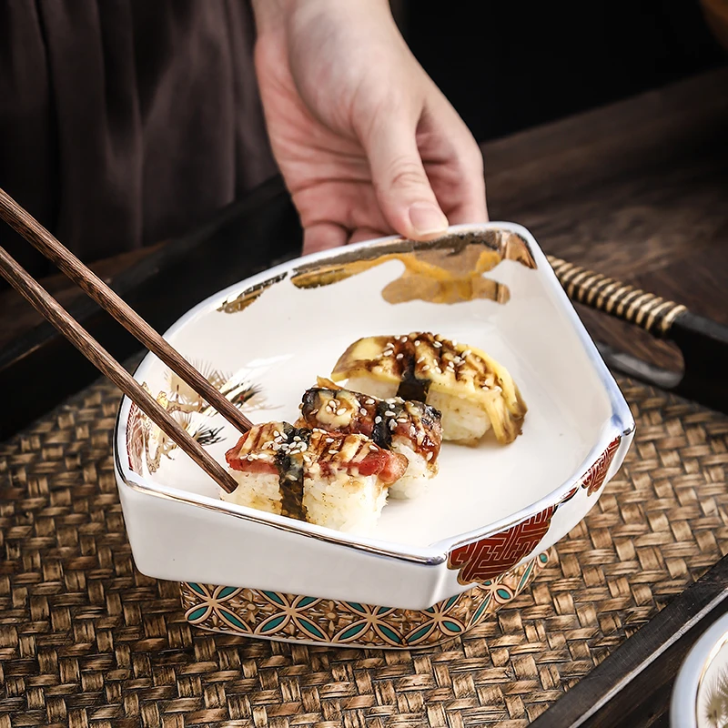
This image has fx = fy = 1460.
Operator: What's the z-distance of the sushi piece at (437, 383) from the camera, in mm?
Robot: 575 mm
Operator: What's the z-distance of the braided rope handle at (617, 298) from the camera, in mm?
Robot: 648 mm
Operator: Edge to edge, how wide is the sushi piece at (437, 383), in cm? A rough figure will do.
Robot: 4 cm
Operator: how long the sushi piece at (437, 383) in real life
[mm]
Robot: 75 mm
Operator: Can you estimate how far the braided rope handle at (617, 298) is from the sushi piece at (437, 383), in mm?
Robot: 117 mm
